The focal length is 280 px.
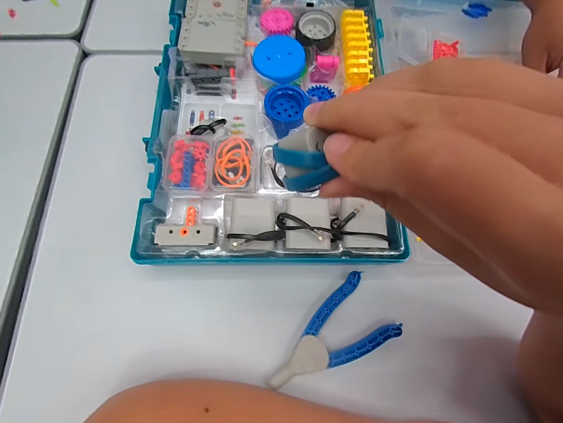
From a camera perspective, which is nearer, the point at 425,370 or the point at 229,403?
the point at 229,403

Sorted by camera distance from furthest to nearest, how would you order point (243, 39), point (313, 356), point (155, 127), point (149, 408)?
point (243, 39) → point (155, 127) → point (313, 356) → point (149, 408)

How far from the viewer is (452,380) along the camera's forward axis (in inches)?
10.34

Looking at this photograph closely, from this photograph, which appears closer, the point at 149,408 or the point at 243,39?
the point at 149,408

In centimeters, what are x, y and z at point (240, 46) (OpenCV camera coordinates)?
(-4.7, -18.9, 31.6)

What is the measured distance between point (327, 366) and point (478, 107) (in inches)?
9.69

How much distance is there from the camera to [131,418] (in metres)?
0.20

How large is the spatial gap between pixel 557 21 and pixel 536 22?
24mm

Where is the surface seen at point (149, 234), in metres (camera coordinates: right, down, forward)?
(-0.123, 0.021, 0.256)

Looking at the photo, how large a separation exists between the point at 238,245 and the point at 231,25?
0.26 metres

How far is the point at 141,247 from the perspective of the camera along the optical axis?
0.25m

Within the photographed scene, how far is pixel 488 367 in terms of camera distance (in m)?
0.26

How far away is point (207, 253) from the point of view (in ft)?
0.84

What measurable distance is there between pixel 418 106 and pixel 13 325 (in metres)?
0.38

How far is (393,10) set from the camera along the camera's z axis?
0.36 m

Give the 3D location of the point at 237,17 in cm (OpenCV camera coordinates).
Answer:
(-5.4, -23.6, 33.5)

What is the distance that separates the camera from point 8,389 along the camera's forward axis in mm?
257

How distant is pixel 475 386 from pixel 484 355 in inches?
1.20

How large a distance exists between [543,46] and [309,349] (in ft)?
1.33

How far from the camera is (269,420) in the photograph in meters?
0.21

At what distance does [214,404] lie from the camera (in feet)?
0.69

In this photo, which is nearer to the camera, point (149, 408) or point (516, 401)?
point (149, 408)

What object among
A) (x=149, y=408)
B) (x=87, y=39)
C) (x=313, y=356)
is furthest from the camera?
(x=87, y=39)
